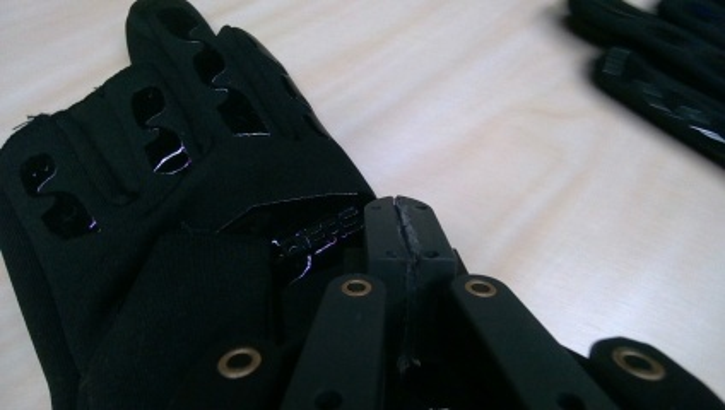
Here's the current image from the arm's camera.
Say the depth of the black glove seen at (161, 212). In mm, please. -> It's roughly 92 mm from the lens.
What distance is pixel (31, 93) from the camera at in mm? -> About 135 mm.
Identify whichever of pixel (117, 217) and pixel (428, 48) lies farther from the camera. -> Farther: pixel (428, 48)
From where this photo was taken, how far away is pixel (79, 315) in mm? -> 80 mm or so.
